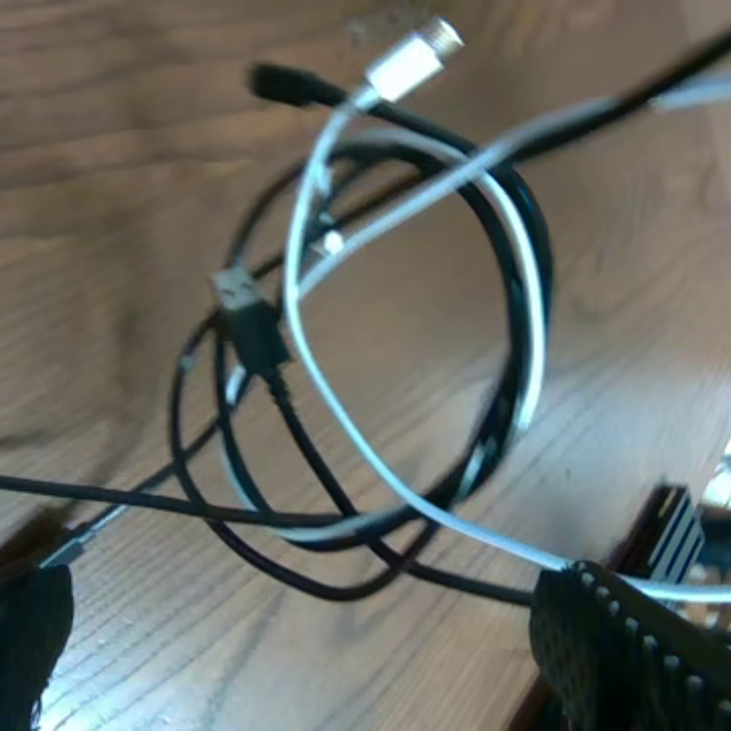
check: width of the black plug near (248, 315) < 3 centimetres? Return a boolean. True
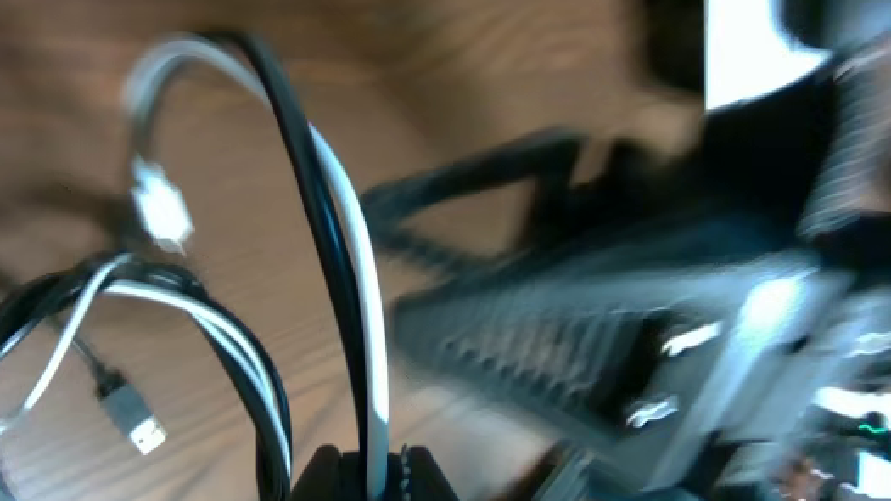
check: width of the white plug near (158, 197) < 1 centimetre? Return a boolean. False
